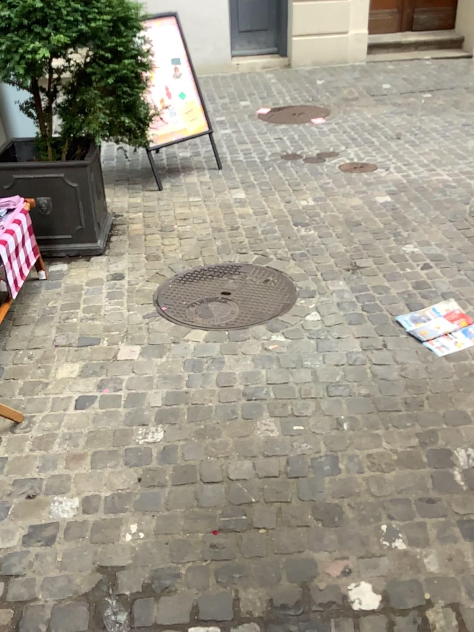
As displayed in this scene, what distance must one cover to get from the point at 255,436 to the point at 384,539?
612 mm

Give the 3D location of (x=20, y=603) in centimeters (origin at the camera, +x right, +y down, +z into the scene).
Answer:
(-60, 80, 196)

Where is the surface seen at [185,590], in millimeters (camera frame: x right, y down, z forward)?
(-147, 778, 1978)

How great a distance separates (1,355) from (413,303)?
1903 mm

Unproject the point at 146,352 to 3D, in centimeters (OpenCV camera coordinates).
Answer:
(-39, 16, 299)

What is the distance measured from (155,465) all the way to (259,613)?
674 millimetres

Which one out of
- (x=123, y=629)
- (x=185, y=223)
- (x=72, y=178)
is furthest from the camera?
(x=185, y=223)

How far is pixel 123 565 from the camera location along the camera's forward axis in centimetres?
206

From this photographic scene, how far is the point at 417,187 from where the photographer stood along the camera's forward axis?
4.61m

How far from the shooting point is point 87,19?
3383 millimetres

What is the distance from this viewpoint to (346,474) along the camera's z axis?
233cm

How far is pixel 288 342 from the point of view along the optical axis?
3.01 meters

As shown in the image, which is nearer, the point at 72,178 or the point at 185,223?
the point at 72,178

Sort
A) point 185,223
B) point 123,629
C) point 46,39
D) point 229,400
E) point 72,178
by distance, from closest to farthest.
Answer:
point 123,629
point 229,400
point 46,39
point 72,178
point 185,223

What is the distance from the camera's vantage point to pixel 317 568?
6.62ft

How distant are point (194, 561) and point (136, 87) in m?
2.53

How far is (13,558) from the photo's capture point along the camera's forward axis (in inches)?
82.3

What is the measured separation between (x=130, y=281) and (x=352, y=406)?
4.91ft

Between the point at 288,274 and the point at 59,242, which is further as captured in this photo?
the point at 59,242

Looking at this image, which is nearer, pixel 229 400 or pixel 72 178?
pixel 229 400

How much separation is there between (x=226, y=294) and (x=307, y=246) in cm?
71

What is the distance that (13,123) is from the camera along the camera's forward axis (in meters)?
4.57

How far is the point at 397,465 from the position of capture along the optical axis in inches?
92.5
